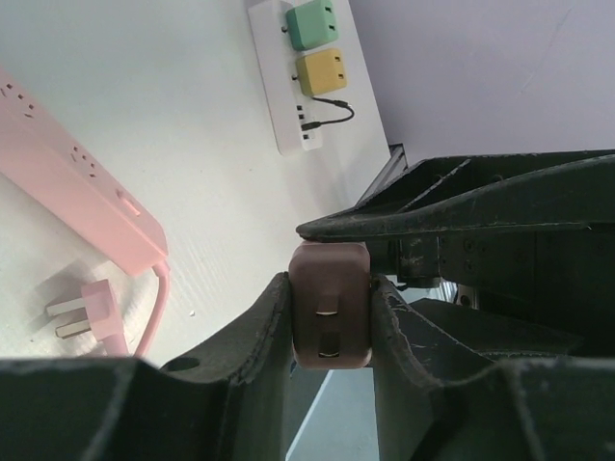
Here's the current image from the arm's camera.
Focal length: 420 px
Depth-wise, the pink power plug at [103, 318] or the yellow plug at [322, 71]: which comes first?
The pink power plug.
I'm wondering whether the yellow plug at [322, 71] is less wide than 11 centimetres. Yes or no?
Yes.
